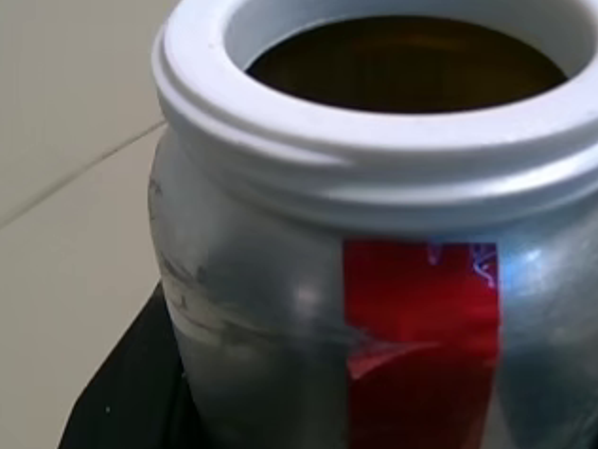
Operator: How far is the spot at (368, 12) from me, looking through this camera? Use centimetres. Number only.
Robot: 8.8
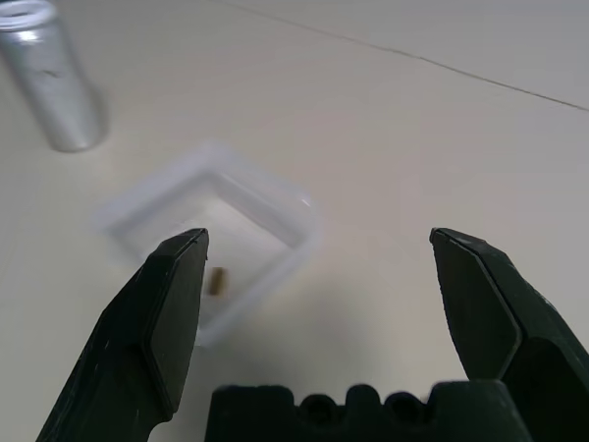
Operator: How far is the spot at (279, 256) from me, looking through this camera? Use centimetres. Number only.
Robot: 26.7
